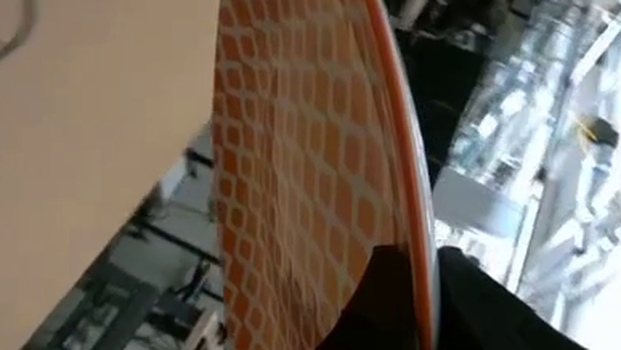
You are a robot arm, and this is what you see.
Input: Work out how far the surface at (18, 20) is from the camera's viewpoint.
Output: ~70.4 centimeters
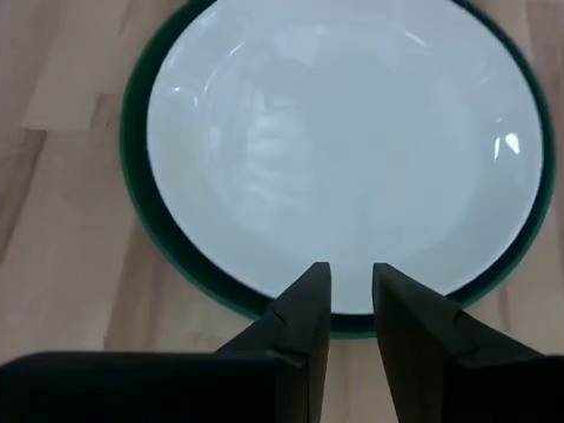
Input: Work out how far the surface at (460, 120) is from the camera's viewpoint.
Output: ~22.6 centimeters
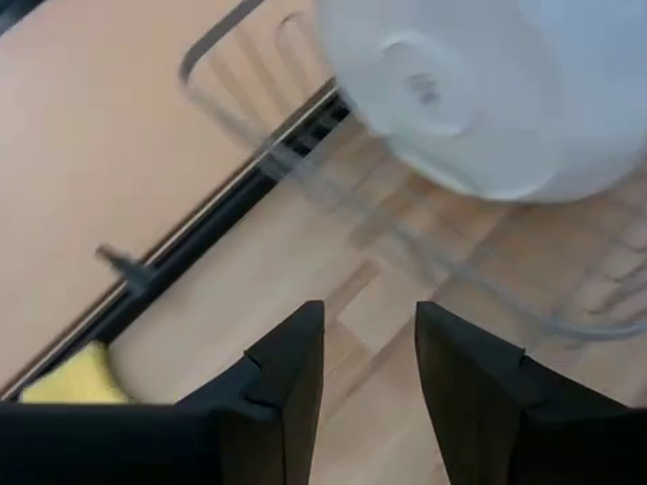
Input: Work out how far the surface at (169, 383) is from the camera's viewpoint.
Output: ~35.3 centimeters
